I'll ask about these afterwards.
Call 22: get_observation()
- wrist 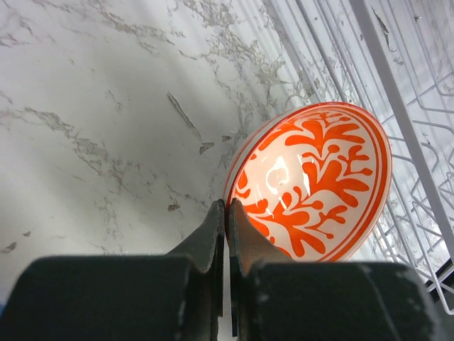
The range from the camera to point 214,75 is two hundred fifty-two millimetres.
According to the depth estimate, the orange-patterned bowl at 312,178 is two hundred three millimetres from the camera.
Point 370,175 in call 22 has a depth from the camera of one hundred eighty-three millimetres.
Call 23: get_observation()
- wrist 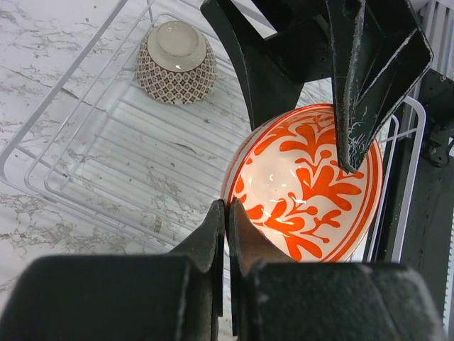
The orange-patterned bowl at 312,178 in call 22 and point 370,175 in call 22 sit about thirty-nine millimetres from each other.
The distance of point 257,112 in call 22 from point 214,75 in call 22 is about fifty-three millimetres.
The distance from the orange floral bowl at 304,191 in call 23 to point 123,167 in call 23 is two hundred sixty-one millimetres.
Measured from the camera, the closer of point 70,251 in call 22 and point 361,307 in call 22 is point 361,307 in call 22.
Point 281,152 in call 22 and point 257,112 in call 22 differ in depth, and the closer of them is point 281,152 in call 22.
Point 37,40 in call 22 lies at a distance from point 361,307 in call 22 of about two hundred sixty-four millimetres.
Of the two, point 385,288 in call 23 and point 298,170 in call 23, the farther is point 298,170 in call 23.
